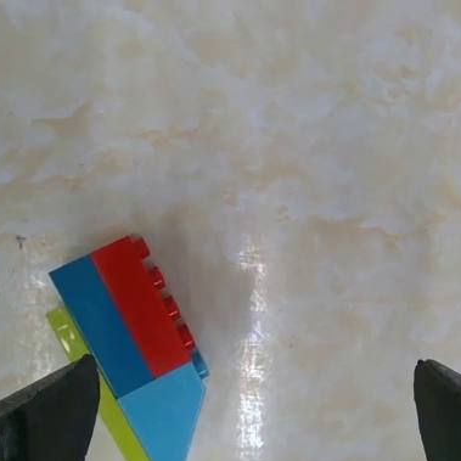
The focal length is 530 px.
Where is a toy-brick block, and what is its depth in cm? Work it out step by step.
Pixel: (77, 280)
Endpoints: (68, 264), (135, 388)
Span in the image = sqrt((135 - 68)**2 + (388 - 264)**2) = 141 px
True span ~ 6.3 cm
Depth = focal length * true span / span in the image = 530 * 6.3 / 141 = 23.7 cm
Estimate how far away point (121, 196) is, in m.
0.260
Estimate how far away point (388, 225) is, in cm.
29.2
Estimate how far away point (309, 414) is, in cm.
29.6
